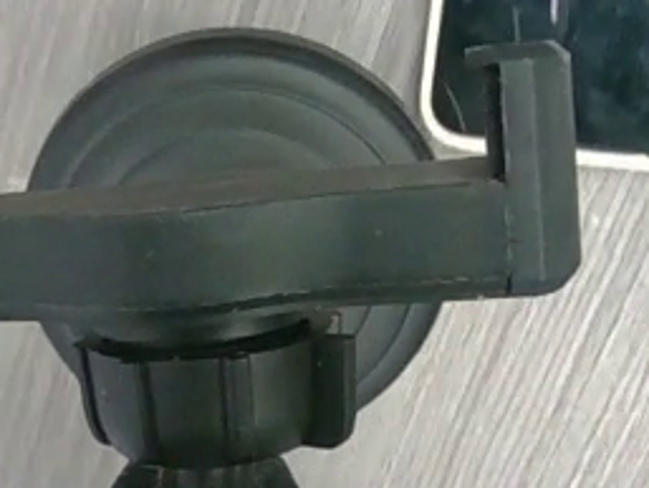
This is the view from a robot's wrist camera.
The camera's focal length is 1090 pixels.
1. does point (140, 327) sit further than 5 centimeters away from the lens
yes
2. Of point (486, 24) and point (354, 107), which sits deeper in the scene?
point (486, 24)
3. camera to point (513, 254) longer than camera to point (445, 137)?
no
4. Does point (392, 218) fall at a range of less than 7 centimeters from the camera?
no
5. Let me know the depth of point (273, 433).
10.9 centimeters
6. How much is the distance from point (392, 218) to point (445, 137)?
25.0 centimeters
